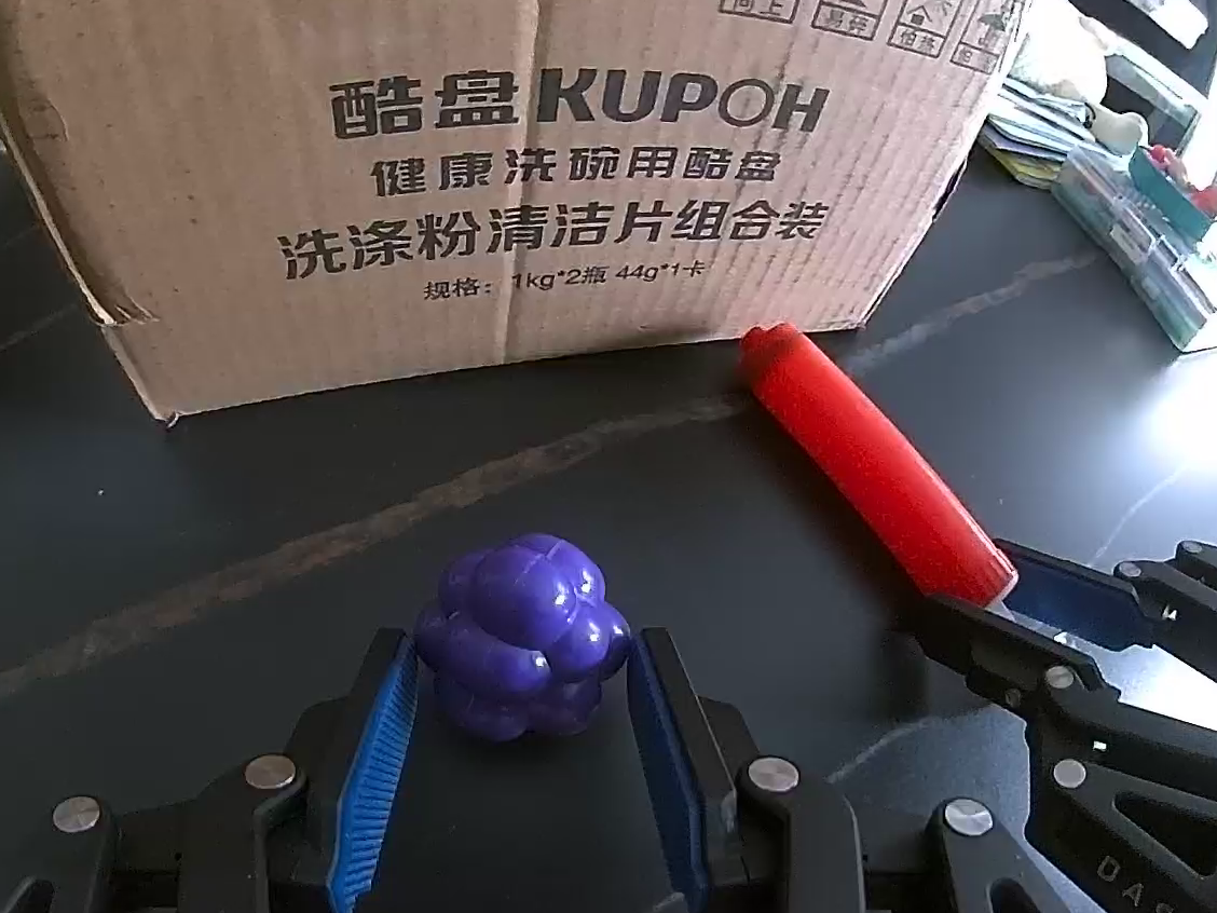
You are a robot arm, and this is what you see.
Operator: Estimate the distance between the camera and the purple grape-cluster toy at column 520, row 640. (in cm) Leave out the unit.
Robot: 10.4
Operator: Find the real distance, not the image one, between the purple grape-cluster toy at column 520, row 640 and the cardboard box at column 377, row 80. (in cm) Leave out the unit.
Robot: 10.0
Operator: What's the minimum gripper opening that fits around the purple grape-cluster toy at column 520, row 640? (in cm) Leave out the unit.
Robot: 3.3
